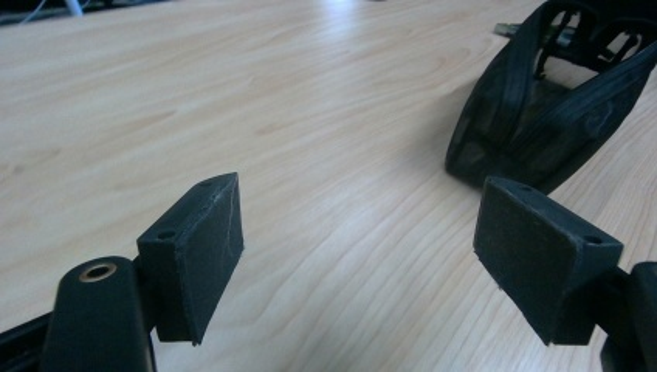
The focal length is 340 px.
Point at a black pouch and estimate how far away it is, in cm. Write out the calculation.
Position in the image: (536, 124)
Opposite edges: (502, 49), (613, 132)
Span in the image = √((613 - 502)² + (132 - 49)²) = 139 px
Real span ≈ 7.1 cm
Depth = focal length × real span / span in the image = 340 × 7.1 / 139 = 17.4 cm
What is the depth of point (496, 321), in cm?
15.8
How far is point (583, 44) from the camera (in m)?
0.29
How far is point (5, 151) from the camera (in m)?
0.20
